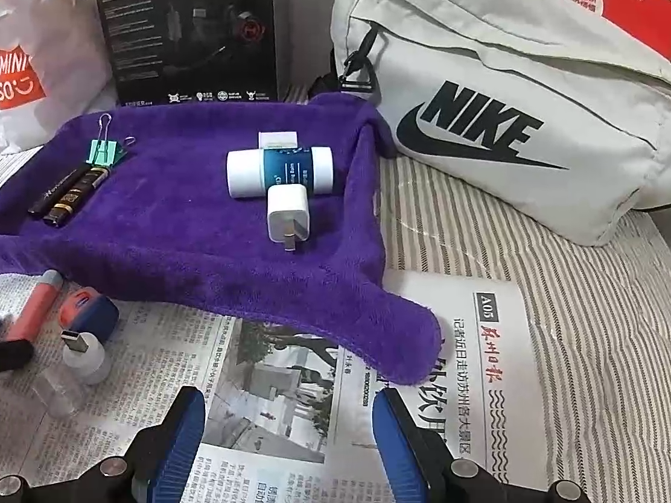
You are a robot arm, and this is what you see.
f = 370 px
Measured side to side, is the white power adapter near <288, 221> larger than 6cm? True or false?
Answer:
False.
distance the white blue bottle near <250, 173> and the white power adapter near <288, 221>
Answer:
5.2cm.
